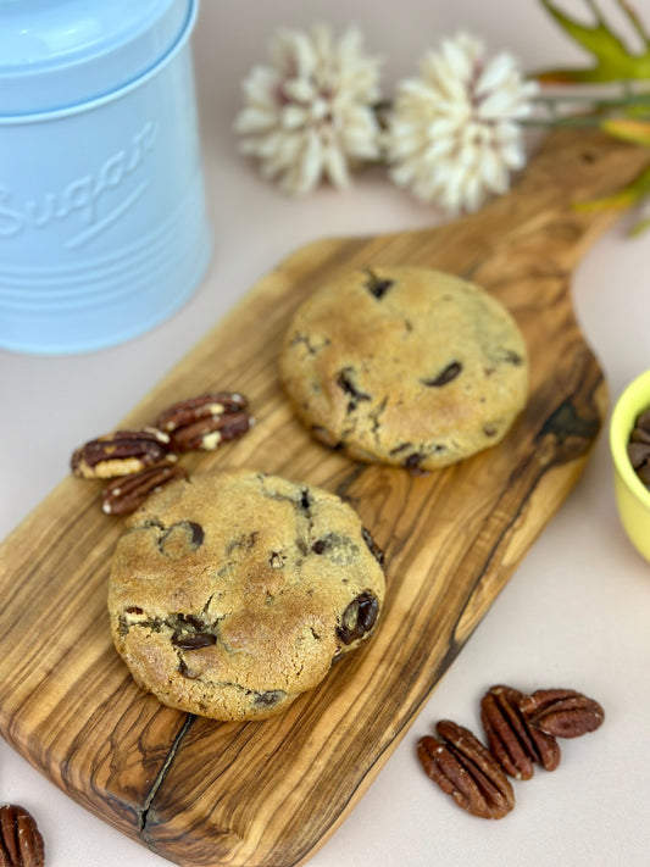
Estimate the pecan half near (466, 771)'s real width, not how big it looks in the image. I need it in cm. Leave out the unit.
1.7
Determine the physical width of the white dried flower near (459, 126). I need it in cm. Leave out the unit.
6.1
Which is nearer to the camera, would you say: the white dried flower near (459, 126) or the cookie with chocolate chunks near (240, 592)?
cookie with chocolate chunks
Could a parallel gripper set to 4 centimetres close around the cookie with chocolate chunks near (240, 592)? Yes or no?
No.
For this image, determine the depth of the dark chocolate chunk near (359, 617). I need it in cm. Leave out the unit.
45.5
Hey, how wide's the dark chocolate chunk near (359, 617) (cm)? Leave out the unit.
0.9
